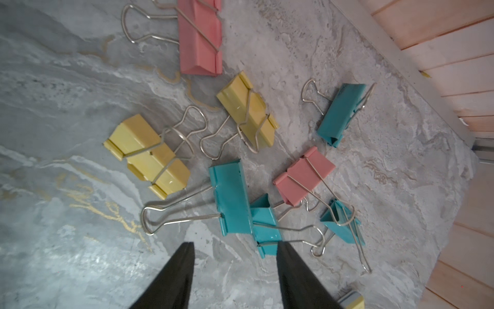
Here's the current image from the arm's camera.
> Relative to where the hand is now, is the teal clip seen at (x=263, y=216) left or right? Tell me briefly.
Right, as far as I can tell.
> Which way and how far, horizontally and vertically, to line the fingers up with the pink clip seen at (x=301, y=171)? Reply in plain English.
Needs 56 millimetres right and 4 millimetres up to point at the pink clip seen at (x=301, y=171).
> Forward distance along the gripper's pointing direction, fingertips to the teal clip seen at (x=263, y=216)? Tell me briefly.
Looks like 43 millimetres.
> Compute the distance along the gripper's forward axis from the finger tips to the pink clip seen at (x=301, y=171). Tell me briefly.
Roughly 70 millimetres.
